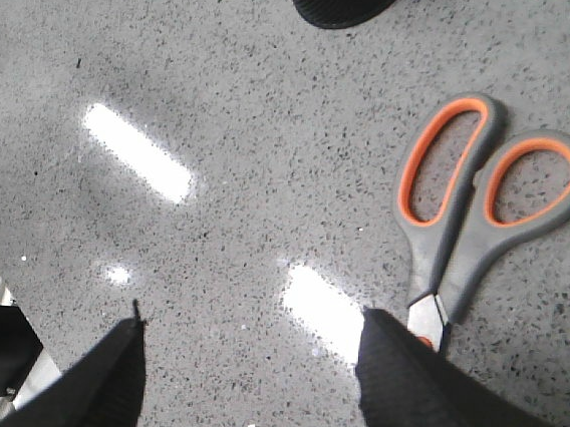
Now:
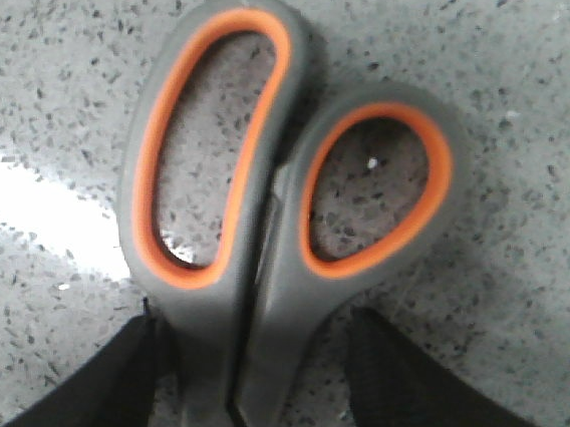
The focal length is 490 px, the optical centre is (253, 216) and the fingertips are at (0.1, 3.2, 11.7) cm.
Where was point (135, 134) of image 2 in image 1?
[405, 157]
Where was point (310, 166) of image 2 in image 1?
[494, 169]
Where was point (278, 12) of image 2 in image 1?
[484, 99]
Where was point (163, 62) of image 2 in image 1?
[424, 125]
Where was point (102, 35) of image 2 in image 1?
[400, 117]
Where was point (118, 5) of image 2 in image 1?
[410, 104]
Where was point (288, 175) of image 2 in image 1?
[481, 174]
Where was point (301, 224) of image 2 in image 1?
[486, 199]
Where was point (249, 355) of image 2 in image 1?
[447, 270]
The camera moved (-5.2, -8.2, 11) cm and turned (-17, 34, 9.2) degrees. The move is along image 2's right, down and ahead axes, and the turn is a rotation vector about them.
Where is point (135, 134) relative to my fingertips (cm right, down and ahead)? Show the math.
In image 1: (405, 157)
Lens distortion: small
Corrected for the turn = (405, 157) rotated by (17, -34, -9.2) degrees = (78, -7)
Parallax in y = -7 − 134 = -141 px
Pixels from centre = -7 − 216 = -223 px
Depth = (focal length × move down − pixels from centre × move ahead) ÷ parallax = (490 × (-8.2) − (-223) × 11) ÷ (-141) = (-4018 − (-2453)) ÷ (-141) = -1565 ÷ (-141) = 11.1 cm
Right of the camera = (x − centre x) × depth ÷ focal length = (135 − 253) × 11.1 ÷ 490 = -2.7 cm
Down from the camera = (y − centre y) × depth ÷ focal length = (134 − 216) × 11.1 ÷ 490 = -1.9 cm
From the fingertips = (right, down, depth) − fingertips = (-2.7, -1.9, 11.1) − (0.1, 3.2, 11.7) = (-2.8, -5.1, -0.6) cm
If I closed now, would that point be between the fingertips? no
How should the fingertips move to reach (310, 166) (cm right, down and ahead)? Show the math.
In image 1: (494, 169)
Lens distortion: small
Corrected for the turn = (494, 169) rotated by (17, -34, -9.2) degrees = (169, 7)
Parallax in y = 7 − 166 = -159 px
Pixels from centre = 7 − 216 = -209 px
Depth = (focal length × move down − pixels from centre × move ahead) ÷ parallax = (490 × (-8.2) − (-209) × 11) ÷ (-159) = (-4018 − (-2299)) ÷ (-159) = -1719 ÷ (-159) = 10.8 cm
Right of the camera = (x − centre x) × depth ÷ focal length = (310 − 253) × 10.8 ÷ 490 = 1.3 cm
Down from the camera = (y − centre y) × depth ÷ focal length = (166 − 216) × 10.8 ÷ 490 = -1.1 cm
From the fingertips = (right, down, depth) − fingertips = (1.3, -1.1, 10.8) − (0.1, 3.2, 11.7) = (1.2, -4.3, -0.9) cm
If I closed now, would that point be between the fingertips? no
